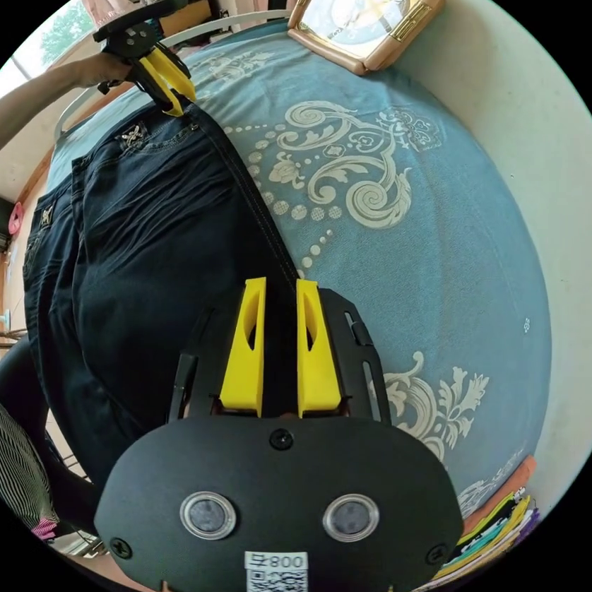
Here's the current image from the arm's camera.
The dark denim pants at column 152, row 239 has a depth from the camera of 20.2 centimeters.
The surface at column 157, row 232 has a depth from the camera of 20.2 centimeters.
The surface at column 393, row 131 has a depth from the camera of 23.5 centimeters.
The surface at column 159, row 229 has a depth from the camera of 20.3 centimeters.
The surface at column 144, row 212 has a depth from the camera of 20.5 centimeters.
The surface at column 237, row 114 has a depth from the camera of 24.0 centimeters.
